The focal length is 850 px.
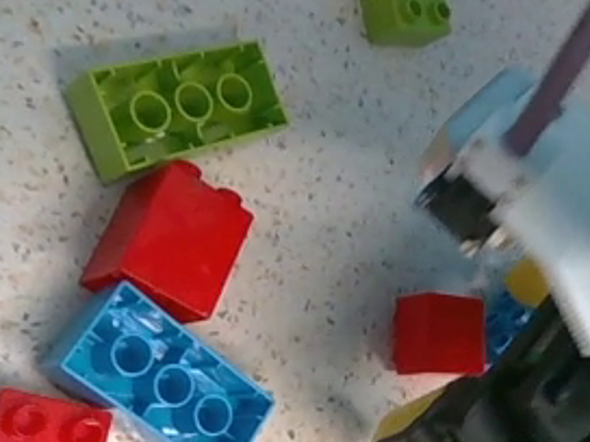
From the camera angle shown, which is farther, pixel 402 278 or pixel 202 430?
pixel 402 278

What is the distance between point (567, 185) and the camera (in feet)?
0.74

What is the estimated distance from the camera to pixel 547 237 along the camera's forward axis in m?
0.22

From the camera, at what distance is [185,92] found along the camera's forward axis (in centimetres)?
28.9

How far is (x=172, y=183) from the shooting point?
0.866 ft

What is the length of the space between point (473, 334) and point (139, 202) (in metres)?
0.14

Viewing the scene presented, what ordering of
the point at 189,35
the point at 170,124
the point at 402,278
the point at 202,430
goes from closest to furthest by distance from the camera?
the point at 202,430 → the point at 170,124 → the point at 189,35 → the point at 402,278

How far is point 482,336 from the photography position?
334 mm

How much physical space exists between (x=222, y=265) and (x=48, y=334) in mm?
55

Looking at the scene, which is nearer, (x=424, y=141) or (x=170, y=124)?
(x=170, y=124)

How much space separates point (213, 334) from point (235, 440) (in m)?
0.04

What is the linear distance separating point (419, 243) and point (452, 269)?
0.02 m

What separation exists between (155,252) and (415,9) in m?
0.16

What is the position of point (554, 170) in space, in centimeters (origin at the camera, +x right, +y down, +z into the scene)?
(7.0, -1.4, 22.3)

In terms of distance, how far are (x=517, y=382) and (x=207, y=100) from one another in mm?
136

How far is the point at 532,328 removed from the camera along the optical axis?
242 mm

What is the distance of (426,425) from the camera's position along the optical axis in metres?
0.24

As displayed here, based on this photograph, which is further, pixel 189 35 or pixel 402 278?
pixel 402 278

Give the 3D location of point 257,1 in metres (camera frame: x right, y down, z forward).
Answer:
(-0.013, -0.083, 0.335)

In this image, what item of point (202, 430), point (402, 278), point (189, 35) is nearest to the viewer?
point (202, 430)

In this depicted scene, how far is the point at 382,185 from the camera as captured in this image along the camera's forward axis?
0.35 metres

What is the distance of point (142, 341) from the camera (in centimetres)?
25.9

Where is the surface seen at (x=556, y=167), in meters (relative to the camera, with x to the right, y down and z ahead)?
(0.071, -0.015, 0.223)
